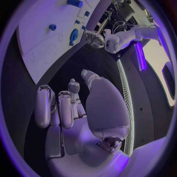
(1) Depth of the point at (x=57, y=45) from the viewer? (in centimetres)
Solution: about 14.5 cm
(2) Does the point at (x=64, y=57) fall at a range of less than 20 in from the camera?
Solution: yep
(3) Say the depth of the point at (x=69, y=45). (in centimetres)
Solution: about 23.2 cm
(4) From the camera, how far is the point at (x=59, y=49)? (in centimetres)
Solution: about 17.3 cm
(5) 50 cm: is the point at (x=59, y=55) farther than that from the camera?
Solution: nope
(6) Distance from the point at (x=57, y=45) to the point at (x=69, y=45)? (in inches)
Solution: about 4.2 in
